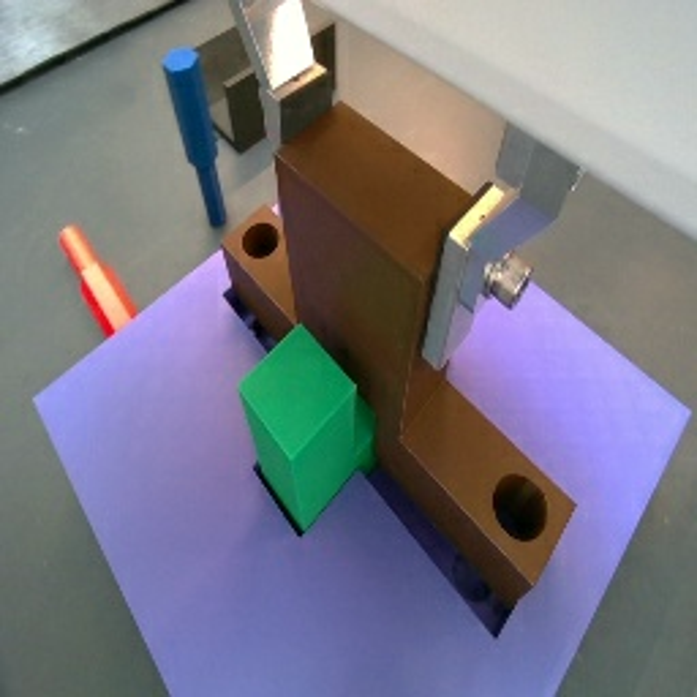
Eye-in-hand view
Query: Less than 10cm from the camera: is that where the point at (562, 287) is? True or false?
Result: False.
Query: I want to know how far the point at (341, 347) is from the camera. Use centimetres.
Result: 17.6
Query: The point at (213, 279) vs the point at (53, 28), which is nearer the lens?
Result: point at (213, 279)
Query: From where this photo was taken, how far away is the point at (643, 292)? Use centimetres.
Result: 30.8
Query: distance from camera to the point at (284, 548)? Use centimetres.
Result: 17.8
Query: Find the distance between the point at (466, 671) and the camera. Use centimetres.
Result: 15.8
